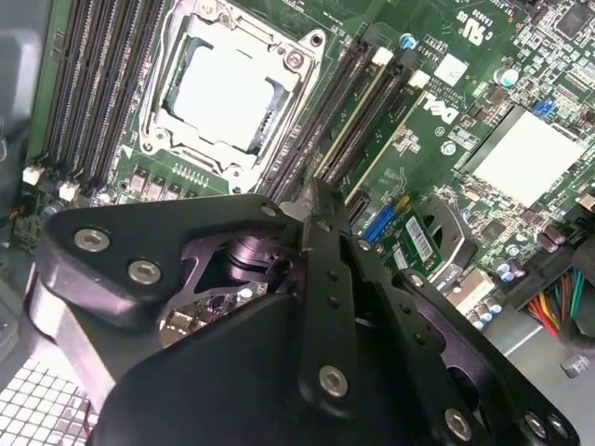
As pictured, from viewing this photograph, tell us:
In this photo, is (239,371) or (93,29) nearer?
(239,371)

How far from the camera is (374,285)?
0.348 ft

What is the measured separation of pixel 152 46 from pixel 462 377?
0.193 m

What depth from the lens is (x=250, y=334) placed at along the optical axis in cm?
7.5

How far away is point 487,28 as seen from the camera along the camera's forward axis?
175mm

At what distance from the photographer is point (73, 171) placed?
8.34 inches

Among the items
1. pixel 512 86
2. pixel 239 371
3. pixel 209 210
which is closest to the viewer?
pixel 239 371

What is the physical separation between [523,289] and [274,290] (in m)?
0.197

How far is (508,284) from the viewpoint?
247mm

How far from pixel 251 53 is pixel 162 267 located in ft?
0.450

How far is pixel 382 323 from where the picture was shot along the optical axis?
0.094 metres

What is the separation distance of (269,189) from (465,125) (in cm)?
11.5

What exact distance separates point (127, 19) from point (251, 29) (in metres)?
0.060

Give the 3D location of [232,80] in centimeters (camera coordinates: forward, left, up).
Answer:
(18.4, 3.2, 7.0)

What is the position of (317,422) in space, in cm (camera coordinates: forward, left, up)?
(6.0, -0.3, -3.3)

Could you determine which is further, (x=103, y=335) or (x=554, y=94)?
(x=554, y=94)

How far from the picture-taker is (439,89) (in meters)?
0.191

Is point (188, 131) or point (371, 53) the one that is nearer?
point (371, 53)

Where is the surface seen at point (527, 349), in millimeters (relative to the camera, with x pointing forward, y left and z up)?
(239, -152, -85)

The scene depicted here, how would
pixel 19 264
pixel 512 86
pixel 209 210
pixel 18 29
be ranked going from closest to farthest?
pixel 209 210, pixel 18 29, pixel 512 86, pixel 19 264

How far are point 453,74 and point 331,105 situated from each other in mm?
64

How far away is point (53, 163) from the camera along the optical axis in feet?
0.689

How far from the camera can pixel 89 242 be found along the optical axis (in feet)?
0.237
